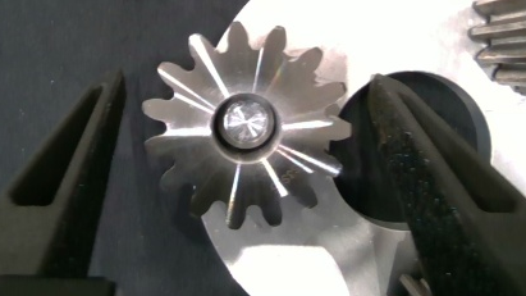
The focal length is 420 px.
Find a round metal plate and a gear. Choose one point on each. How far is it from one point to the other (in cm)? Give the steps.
Round metal plate: pixel (370, 1), depth: about 12.9 cm
Gear: pixel (247, 115), depth: about 11.0 cm
Difference in the image plane: about 5.3 cm
Depth difference = 12.9 - 11.0 = 1.9 cm
Total distance = sqrt(difference in the image plane^2 + depth difference^2) = sqrt(5.3^2 + 1.9^2) = 5.6 cm
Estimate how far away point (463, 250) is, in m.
0.075
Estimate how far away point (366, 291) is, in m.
0.133
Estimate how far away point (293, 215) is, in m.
0.131
